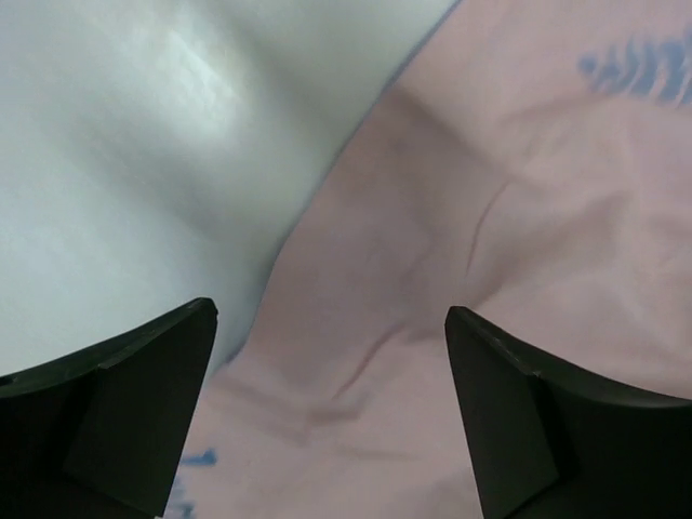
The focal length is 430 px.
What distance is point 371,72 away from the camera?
0.485 feet

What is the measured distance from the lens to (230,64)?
0.462 ft

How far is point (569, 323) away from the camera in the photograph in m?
0.203

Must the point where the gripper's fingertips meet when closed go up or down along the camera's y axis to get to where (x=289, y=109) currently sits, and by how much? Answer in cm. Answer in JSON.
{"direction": "up", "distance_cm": 7.1}

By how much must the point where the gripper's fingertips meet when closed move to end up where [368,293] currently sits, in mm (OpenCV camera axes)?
(16, -4, 33)

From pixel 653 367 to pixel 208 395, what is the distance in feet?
0.745

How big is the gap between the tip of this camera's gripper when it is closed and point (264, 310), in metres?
0.040

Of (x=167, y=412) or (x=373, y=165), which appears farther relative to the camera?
(x=373, y=165)

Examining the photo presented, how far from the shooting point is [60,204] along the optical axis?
0.493 ft

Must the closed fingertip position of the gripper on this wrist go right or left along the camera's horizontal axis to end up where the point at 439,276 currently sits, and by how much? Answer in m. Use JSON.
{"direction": "right", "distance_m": 0.046}

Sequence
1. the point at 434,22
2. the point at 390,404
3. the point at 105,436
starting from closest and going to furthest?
the point at 105,436
the point at 434,22
the point at 390,404

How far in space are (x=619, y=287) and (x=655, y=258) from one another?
0.020m

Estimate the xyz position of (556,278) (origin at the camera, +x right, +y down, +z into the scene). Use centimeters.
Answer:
(9.6, 0.7, 19.2)

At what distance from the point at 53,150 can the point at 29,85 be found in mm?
20

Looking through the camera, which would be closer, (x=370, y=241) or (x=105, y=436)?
(x=105, y=436)

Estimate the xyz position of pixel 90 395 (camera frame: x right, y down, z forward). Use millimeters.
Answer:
(-48, 25, 79)

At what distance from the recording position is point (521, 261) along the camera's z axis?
186 millimetres

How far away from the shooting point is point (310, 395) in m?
0.199

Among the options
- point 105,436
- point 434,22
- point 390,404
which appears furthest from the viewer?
point 390,404

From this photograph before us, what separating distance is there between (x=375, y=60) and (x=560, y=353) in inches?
6.41

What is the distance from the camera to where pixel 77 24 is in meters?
0.131

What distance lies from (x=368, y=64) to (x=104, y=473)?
5.48 inches

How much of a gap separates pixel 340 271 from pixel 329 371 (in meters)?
0.050

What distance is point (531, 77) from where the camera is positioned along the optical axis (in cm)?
15.6

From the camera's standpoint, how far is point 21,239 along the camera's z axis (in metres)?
0.153

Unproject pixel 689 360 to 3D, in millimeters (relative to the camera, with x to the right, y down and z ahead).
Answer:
(183, 52, 223)
